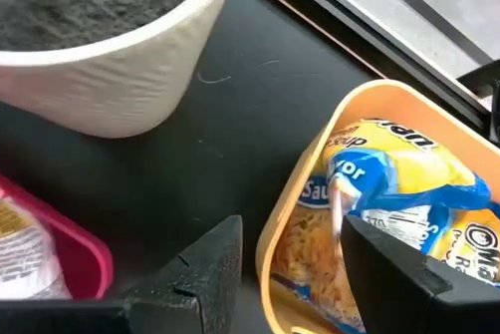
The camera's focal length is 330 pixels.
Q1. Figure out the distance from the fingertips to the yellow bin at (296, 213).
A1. 0.052 metres

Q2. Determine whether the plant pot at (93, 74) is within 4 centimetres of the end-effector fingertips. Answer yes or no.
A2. no

